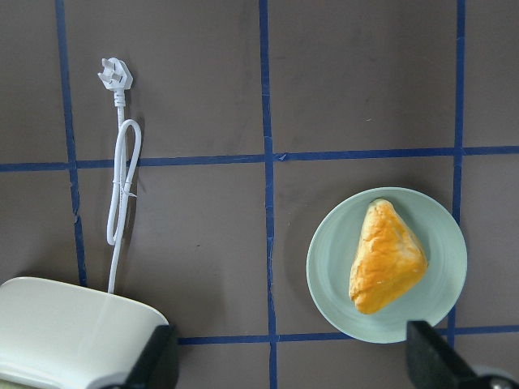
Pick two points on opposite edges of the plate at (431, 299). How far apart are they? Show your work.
Actual size: about 19.8 cm
Edge pixels: (313, 300), (458, 227)
Apparent size = sqrt((458 - 313)^2 + (300 - 227)^2) = 162 px
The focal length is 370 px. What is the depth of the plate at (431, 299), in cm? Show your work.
Distance = focal length * actual size / apparent size = 370 * 19.8 / 162 = 45.2 cm
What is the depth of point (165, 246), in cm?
48.0
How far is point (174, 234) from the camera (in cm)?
47.8
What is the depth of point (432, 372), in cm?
12.3
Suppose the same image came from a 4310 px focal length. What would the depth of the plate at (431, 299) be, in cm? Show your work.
Distance = focal length * actual size / apparent size = 4310 * 19.8 / 162 = 526.8 cm
